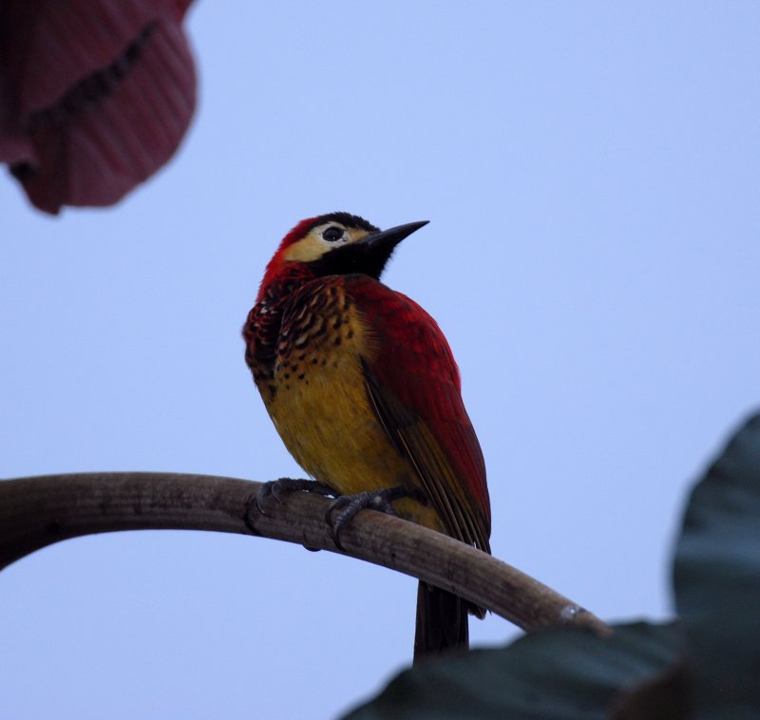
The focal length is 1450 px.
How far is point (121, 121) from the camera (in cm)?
35.7
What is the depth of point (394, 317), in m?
0.630
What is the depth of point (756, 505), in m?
0.329
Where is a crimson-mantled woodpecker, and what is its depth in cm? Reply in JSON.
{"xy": [369, 395], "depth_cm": 60.7}
